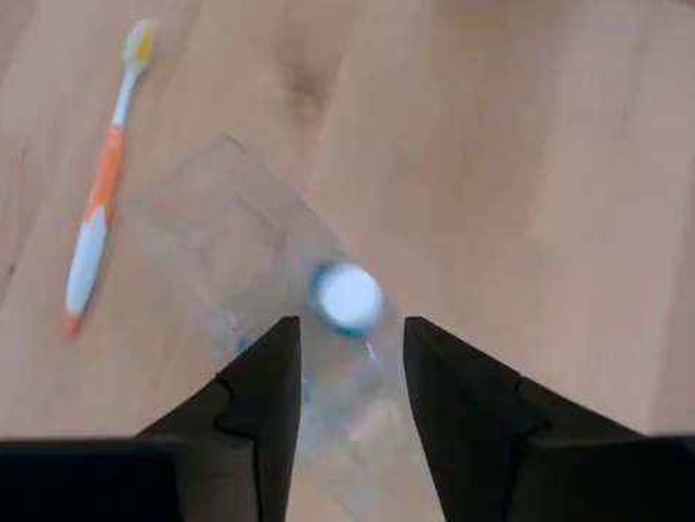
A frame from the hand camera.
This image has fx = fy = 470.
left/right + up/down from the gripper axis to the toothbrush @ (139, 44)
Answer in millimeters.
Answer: left 116, up 78
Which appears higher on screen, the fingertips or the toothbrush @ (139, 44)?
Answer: the toothbrush @ (139, 44)
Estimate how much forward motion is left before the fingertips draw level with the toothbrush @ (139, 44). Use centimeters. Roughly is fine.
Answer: 22
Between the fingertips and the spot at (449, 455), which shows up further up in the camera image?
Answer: the fingertips
